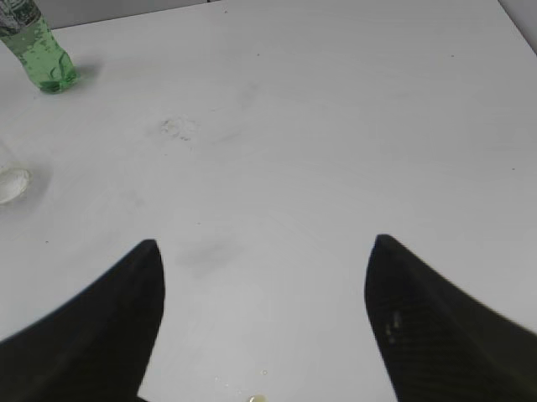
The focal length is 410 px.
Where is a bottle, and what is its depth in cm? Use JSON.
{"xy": [25, 31], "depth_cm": 50.5}
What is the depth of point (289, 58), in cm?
53.5
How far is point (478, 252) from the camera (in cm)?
34.0
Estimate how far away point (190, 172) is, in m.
0.443
